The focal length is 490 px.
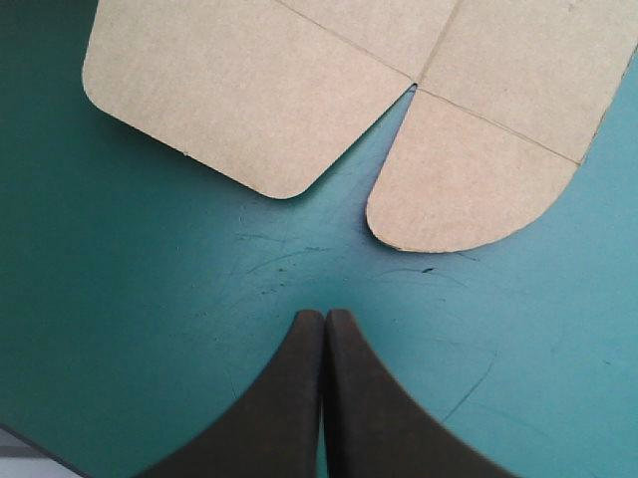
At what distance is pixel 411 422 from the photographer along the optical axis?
7.3 cm

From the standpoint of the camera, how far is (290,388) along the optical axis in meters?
0.083

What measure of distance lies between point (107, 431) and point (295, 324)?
189mm

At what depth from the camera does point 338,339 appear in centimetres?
10.1

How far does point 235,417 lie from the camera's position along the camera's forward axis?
0.243 feet

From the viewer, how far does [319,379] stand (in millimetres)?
96

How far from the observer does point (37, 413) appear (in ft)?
0.820

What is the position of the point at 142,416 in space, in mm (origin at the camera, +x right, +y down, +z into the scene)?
(-86, 99, 243)

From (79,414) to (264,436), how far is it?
22.2 cm

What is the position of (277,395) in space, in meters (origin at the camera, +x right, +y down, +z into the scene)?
(-0.007, 0.029, 0.081)

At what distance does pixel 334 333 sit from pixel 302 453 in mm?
41

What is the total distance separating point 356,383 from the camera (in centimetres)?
8.5

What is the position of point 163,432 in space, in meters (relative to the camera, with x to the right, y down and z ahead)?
(-0.075, 0.105, 0.240)

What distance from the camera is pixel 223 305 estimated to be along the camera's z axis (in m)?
0.241

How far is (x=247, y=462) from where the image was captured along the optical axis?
6.2 cm
